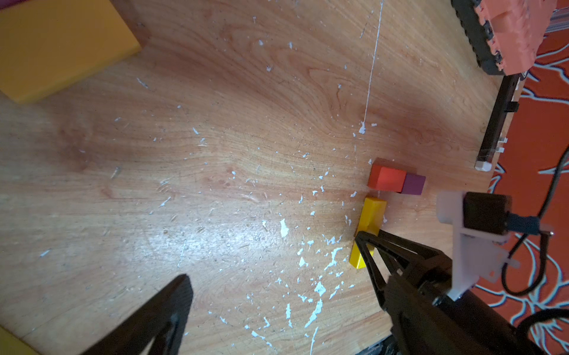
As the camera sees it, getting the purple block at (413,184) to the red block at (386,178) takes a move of 2 inches to the left, 0 inches up and 1 inch back.
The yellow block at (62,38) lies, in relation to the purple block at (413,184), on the left side of it in the image.
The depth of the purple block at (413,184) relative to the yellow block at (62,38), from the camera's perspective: farther.
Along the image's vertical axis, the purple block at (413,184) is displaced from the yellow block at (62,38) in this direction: down.
